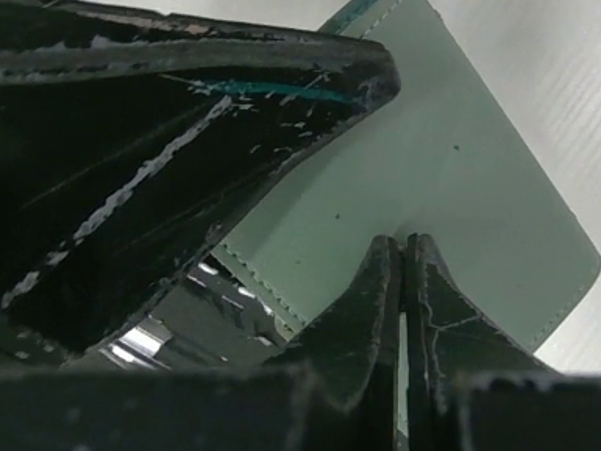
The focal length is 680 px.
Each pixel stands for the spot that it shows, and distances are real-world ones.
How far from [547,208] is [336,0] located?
13.5 centimetres

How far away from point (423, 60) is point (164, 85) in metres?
0.063

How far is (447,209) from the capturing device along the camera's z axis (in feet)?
0.526

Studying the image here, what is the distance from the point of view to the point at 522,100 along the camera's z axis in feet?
0.831

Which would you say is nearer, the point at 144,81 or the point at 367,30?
the point at 144,81

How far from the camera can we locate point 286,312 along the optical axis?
15.5 cm

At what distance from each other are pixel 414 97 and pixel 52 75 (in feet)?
0.266

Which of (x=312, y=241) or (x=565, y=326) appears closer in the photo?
(x=312, y=241)

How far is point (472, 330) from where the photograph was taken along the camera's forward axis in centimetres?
8.9

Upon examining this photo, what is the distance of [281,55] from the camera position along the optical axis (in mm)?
114

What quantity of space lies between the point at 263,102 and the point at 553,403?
9.5 centimetres

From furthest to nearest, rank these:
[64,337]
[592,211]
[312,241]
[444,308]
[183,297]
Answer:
[183,297], [592,211], [312,241], [64,337], [444,308]

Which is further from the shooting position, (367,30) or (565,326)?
(565,326)

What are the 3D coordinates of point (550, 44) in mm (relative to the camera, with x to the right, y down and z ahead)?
(95, -69, 243)

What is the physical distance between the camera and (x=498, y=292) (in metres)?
0.172

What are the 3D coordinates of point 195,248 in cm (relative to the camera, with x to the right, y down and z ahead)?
(-1.9, 0.4, 13.2)

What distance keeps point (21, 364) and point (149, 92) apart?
49 mm

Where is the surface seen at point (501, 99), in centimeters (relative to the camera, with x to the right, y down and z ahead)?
(8.0, -5.0, 25.5)

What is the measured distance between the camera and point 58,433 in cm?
3.5

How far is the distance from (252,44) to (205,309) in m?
0.228

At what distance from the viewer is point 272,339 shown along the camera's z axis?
321 mm

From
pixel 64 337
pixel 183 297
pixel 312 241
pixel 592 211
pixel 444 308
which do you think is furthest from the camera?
pixel 183 297

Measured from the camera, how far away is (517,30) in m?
0.245
